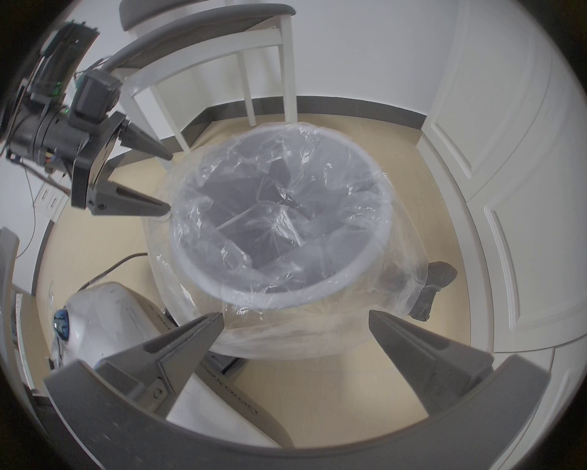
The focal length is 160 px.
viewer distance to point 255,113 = 0.702 m
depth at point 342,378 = 0.246 m
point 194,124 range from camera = 0.606 m
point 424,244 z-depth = 0.359 m
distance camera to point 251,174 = 0.215 m
